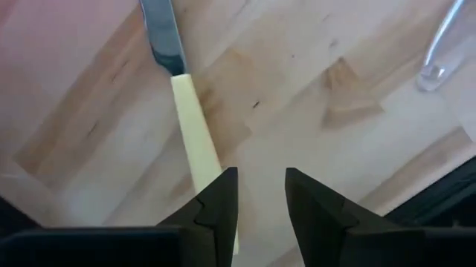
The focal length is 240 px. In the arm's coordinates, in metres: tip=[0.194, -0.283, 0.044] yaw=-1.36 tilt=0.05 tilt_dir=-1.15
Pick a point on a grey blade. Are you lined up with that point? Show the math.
Grey blade: pixel (162, 23)
Where the gripper would land: (254, 147)
Offset right in the picture ≈ -0.048 m
Offset up in the picture ≈ 0.069 m
Picture right, in the arm's axes = (cos(yaw), sin(yaw)) = (cos(-1.36), sin(-1.36)) = (0.209, -0.978)
Picture up, in the arm's axes = (-sin(yaw), cos(yaw)) = (0.978, 0.209)
Move = offset right * picture right + offset up * picture up = -0.048 * (0.209, -0.978) + 0.069 * (0.978, 0.209) = (0.057, 0.061) m
Target = tip + move = (0.194, -0.283) + (0.057, 0.061) = (0.251, -0.222) m
Length of the move = sqrt(0.057^2 + 0.061^2) = 0.083 m
Lined up (within 0.02 m)? 0.083 >= 0.02, so no
